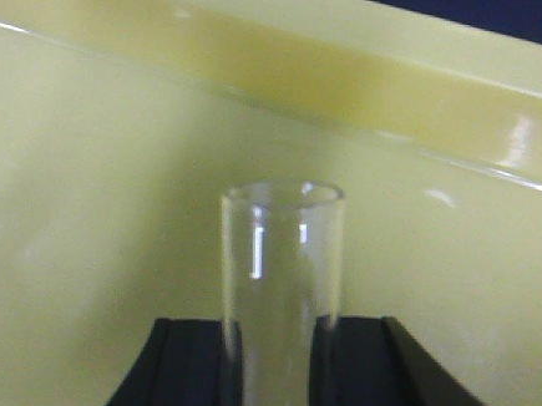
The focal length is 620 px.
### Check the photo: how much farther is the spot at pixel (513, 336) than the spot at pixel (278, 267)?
6.4 cm

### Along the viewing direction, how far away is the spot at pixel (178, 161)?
19.6 cm

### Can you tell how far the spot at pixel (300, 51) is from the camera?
17.0 cm

